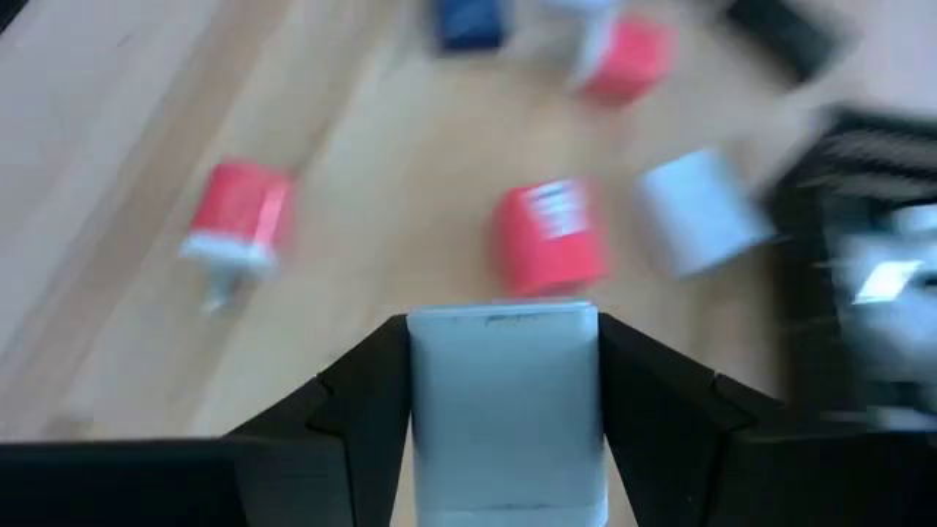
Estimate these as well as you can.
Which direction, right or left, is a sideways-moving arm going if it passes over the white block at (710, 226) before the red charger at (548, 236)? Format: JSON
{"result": "left"}
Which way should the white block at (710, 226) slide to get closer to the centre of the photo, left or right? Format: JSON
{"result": "left"}
